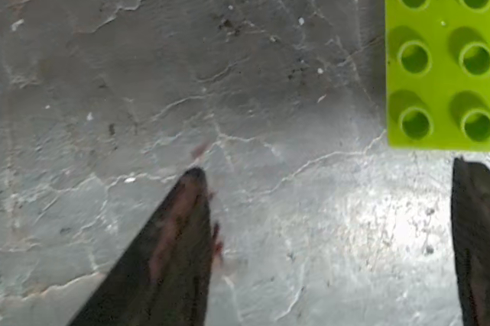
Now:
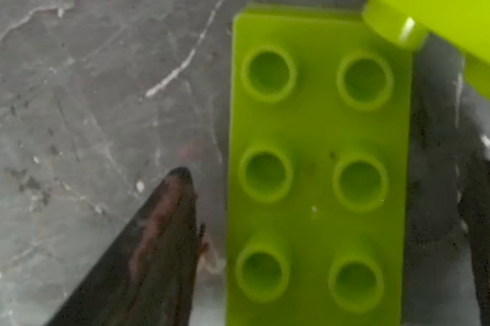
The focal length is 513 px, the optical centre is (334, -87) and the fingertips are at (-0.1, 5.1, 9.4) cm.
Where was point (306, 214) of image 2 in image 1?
[441, 20]
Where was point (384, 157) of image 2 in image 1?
out of view
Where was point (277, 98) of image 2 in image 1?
out of view
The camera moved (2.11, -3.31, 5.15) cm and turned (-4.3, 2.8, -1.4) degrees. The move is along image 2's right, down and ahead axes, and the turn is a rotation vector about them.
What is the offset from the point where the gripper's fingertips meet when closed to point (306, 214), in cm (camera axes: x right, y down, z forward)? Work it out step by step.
In image 1: (441, 20)
Lens distortion: small
Without the rotation = (441, 20) rotated by (4.3, -2.8, 1.4) degrees = (412, -18)
Parallax in y = -18 - 214 = -232 px
Pixels from centre = -18 - (-87) = 69 px
Depth = (focal length * move down - pixels from centre * move ahead) / parallax = (513 * (-3.31) - 69 * 5.15) / (-232) = (-1698.03 - 355.35) / (-232) = -2053.38 / (-232) = 8.9 cm
Right of the camera ≈ -0.5 cm
Down from the camera ≈ 4.9 cm
From the fingertips = (right, down, depth) - fingertips = (-0.5, 4.9, 8.9) - (-0.1, 5.1, 9.4) = (-0.4, -0.2, -0.5) cm
If I closed now, would that point be between the fingertips? yes
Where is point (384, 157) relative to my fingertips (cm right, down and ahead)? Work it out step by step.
In image 1: out of view, so can't triangulate
Depth by eye ≈ 8.6 cm
Right of the camera ≈ 0.8 cm
Down from the camera ≈ 3.8 cm
From the fingertips = (right, down, depth) - fingertips = (0.8, 3.8, 8.6) - (-0.1, 5.1, 9.4) = (0.9, -1.3, -0.8) cm
If I closed now, would that point be between the fingertips? maybe
